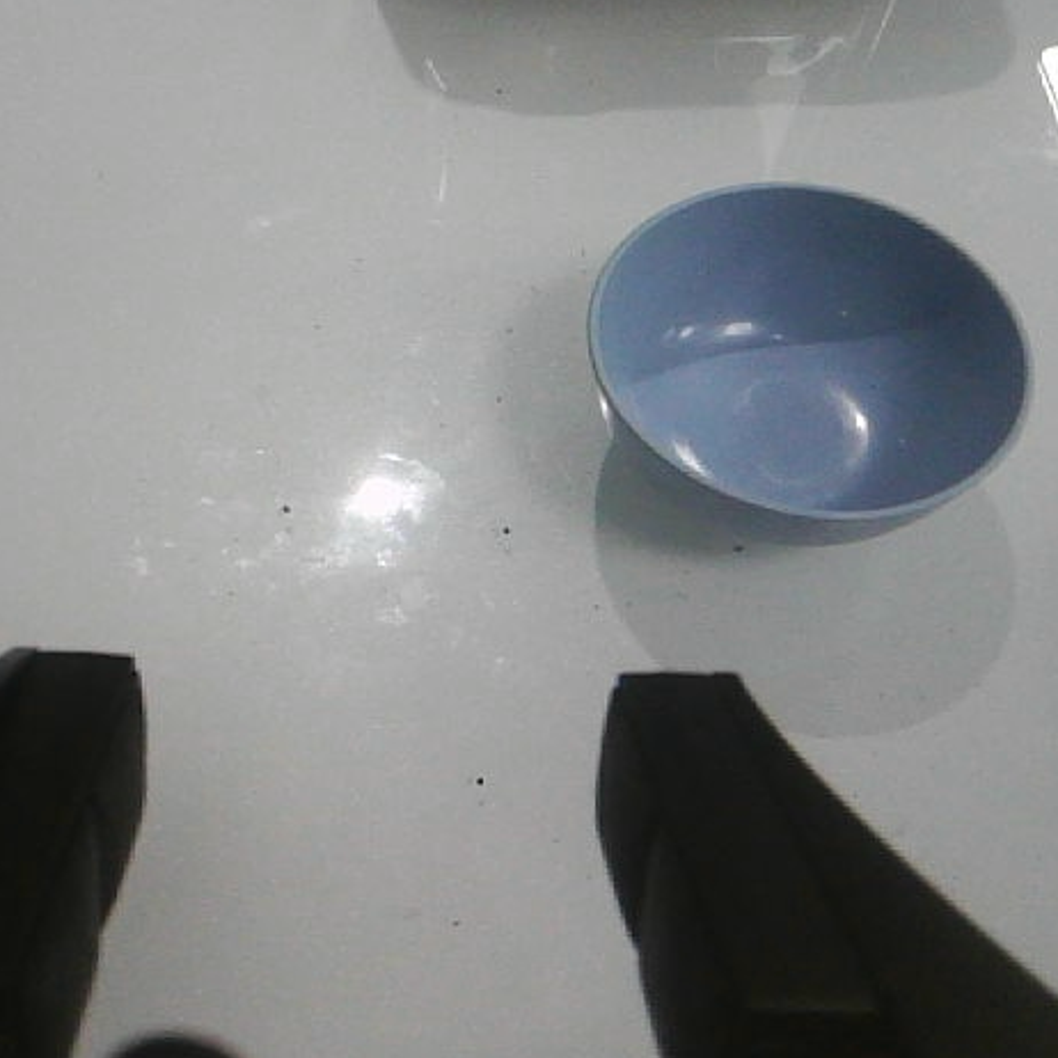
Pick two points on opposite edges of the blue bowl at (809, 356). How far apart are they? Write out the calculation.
Real span ≈ 13.2 cm
Edge pixels: (599, 281), (1018, 421)
Span in the image = sqrt((1018 - 599)^2 + (421 - 281)^2) = 442 px
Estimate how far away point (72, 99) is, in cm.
51.4
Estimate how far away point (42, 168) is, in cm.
49.1
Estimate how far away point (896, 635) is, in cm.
35.9
